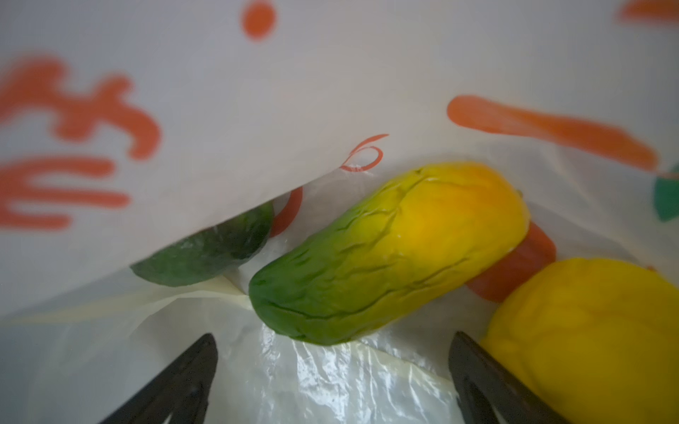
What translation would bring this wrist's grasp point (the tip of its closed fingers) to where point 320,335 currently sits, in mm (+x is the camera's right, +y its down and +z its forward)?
(-5, -4, 0)

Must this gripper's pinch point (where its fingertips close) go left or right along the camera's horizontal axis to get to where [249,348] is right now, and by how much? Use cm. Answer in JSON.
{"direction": "left", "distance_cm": 5.2}

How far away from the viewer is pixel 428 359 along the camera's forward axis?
11.9 cm

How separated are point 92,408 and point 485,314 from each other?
28.2 centimetres

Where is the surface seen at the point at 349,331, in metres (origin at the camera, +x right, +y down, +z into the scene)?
(0.006, 0.044, 0.093)

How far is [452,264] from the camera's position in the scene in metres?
0.087

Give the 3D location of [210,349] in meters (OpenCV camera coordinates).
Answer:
(-0.046, 0.049, 0.089)

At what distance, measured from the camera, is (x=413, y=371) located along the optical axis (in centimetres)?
12.0

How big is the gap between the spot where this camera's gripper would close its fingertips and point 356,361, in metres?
0.045

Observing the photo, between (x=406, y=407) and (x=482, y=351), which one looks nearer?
(x=482, y=351)

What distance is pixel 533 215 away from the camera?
11.3 centimetres

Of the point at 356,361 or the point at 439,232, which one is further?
the point at 356,361

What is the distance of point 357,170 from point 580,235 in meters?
0.107

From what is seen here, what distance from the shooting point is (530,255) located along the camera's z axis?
0.361ft

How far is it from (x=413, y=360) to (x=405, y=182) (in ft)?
0.283

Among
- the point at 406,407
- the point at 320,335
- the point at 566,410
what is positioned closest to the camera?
the point at 566,410

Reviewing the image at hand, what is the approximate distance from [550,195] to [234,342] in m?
0.189

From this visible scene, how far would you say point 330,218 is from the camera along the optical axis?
140 millimetres

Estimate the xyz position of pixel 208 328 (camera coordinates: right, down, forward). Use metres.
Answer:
(-0.083, 0.074, 0.157)

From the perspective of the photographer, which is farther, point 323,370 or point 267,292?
point 323,370

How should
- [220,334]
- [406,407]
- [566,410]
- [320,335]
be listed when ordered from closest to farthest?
[566,410], [320,335], [406,407], [220,334]

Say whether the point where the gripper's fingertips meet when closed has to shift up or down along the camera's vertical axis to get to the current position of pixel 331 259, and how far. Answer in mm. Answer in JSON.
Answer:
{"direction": "up", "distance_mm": 31}

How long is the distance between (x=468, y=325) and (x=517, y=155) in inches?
3.19

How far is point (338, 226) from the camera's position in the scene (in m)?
0.103

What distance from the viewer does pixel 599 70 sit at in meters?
0.111

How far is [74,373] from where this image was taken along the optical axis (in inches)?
7.43

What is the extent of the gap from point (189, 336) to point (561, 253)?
0.711 ft
